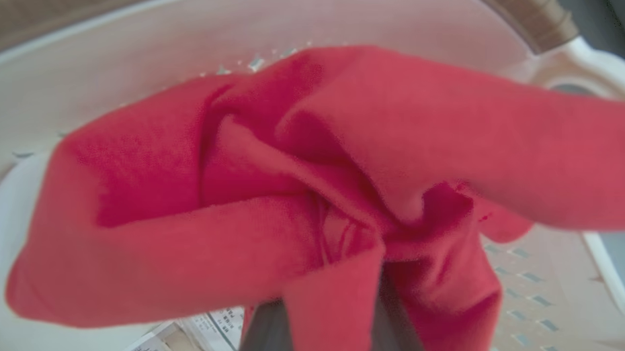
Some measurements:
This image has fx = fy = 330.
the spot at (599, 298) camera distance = 0.105 m
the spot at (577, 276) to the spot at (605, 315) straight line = 0.015 m
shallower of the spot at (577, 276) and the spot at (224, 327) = The spot at (577, 276)
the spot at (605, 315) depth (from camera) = 0.104 m
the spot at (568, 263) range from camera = 0.112 m
